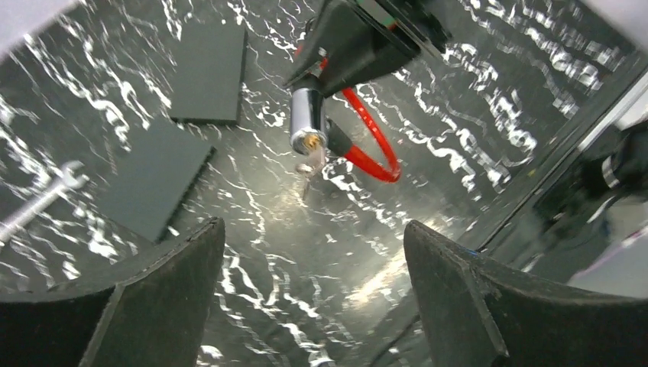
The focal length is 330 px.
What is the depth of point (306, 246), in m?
0.480
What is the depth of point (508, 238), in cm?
48.9
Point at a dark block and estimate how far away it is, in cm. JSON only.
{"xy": [210, 53], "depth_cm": 50.4}
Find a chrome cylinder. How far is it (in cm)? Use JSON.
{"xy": [309, 128], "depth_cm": 20.2}
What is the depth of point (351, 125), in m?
0.513
